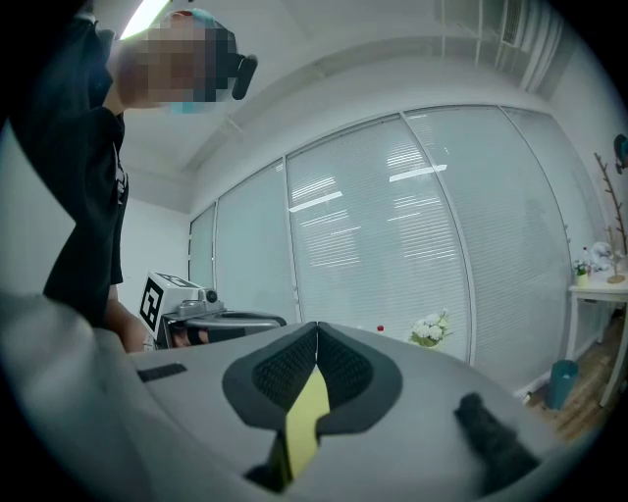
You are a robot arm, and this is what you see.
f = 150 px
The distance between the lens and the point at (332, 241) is 100.0 cm.
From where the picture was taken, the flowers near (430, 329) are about 35.7 cm away.
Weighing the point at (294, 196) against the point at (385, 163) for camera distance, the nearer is the point at (385, 163).
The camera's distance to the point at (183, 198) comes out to 201.1 cm.
